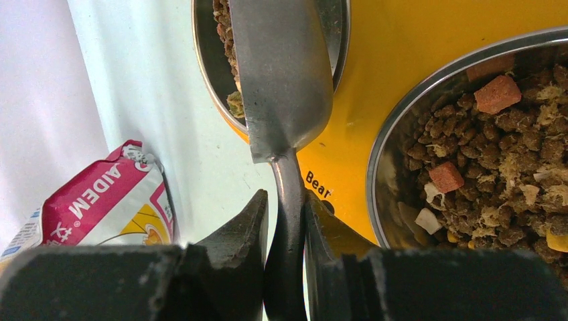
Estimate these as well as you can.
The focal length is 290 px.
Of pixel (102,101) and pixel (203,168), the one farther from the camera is pixel (102,101).
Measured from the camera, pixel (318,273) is 8 centimeters away.
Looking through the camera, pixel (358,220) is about 17 centimeters away.
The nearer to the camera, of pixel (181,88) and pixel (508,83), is pixel (508,83).
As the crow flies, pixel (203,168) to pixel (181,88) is 11 centimeters.
